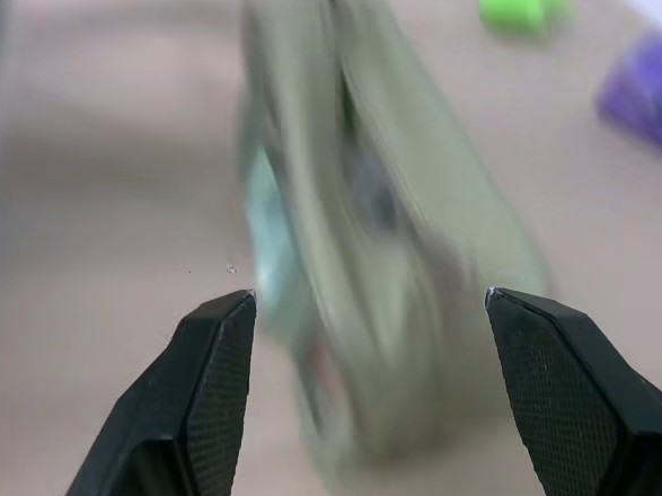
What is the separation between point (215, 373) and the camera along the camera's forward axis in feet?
0.232

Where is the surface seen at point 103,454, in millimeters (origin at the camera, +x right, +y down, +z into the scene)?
(-30, 27, 57)

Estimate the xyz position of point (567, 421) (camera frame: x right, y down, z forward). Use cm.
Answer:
(3.8, 2.8, 7.0)

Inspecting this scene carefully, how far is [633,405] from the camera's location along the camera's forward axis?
0.061 m

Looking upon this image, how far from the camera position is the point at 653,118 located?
418 millimetres

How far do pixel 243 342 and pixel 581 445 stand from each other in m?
0.061

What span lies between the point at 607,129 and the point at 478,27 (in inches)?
7.00

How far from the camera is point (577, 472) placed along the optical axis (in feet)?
0.221

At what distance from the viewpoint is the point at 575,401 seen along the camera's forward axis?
0.225 feet

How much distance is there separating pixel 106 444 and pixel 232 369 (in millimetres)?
25

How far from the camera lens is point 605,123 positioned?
0.418 meters

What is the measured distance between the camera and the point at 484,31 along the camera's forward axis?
484mm

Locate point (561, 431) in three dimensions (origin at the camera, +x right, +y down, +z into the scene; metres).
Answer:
(0.038, 0.030, 0.072)

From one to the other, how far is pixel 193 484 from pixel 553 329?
0.205 feet

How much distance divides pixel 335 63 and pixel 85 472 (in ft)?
0.507

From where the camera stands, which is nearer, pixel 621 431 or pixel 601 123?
pixel 621 431

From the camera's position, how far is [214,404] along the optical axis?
7.0cm

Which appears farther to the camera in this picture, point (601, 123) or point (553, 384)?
point (601, 123)

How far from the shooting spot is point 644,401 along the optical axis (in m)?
0.062

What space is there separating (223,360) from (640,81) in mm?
486
